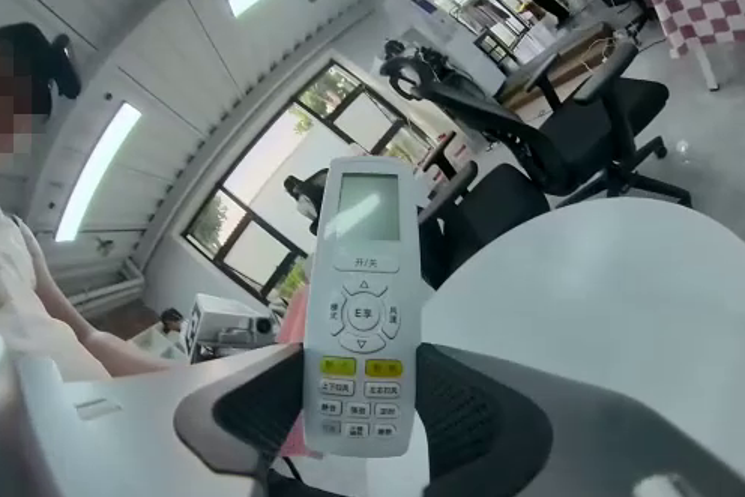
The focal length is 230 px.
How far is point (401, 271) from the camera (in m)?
0.096
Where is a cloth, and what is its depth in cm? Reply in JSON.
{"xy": [290, 328], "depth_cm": 15.5}
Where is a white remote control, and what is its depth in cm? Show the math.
Location: (362, 307)
Edges: (309, 300), (420, 313)
Size in the image = sqrt((420 - 309)^2 + (313 - 300)^2) = 112 px
Real size: about 4.7 cm
Depth = focal length * real size / size in the image = 230 * 4.7 / 112 = 9.7 cm
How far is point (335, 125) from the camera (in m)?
3.265
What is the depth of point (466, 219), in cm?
65.6
